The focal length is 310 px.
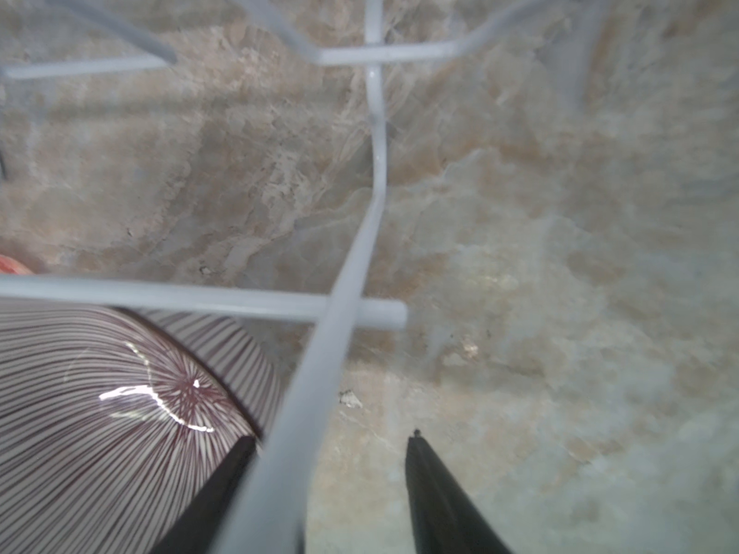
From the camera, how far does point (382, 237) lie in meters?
0.107

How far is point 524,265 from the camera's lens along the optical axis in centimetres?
10.7

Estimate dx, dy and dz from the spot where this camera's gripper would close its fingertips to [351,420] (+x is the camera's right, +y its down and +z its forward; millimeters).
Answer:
(5, 5, 35)

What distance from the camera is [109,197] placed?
4.25 inches

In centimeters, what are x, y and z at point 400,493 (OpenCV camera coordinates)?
(1.2, 8.8, 13.7)

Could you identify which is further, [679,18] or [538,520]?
[538,520]

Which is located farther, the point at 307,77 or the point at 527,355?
the point at 527,355

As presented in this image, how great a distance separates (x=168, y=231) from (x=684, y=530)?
0.219 m

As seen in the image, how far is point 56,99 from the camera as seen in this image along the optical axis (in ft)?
0.326

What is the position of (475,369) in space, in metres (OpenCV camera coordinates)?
(0.037, 0.032, 0.118)

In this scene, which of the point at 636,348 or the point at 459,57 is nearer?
the point at 459,57

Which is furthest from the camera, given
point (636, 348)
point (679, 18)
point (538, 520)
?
point (538, 520)

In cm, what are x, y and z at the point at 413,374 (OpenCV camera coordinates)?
(1.5, 3.5, 12.1)

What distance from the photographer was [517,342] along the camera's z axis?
0.115 meters

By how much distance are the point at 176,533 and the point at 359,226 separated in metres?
0.087

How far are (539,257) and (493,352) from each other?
34 mm

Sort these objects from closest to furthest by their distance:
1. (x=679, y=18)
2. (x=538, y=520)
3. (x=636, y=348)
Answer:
(x=679, y=18)
(x=636, y=348)
(x=538, y=520)

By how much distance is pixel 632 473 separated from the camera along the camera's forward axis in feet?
0.412

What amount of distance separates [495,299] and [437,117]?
0.058m

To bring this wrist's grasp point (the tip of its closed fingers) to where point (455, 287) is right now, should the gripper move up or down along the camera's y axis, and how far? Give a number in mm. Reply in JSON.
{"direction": "up", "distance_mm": 47}

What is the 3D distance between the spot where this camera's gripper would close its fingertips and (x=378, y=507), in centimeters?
6.8

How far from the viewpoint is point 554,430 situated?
12.3cm

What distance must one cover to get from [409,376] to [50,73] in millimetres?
166

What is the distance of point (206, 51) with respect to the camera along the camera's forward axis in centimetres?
9.3

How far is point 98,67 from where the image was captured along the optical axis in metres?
0.096

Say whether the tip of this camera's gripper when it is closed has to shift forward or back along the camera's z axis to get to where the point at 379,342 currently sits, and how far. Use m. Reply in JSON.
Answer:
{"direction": "forward", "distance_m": 0.025}

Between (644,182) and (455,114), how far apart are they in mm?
56
